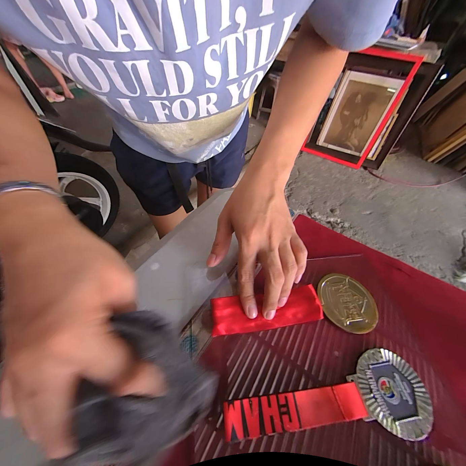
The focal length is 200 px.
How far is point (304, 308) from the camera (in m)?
0.225
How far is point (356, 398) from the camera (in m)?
0.178
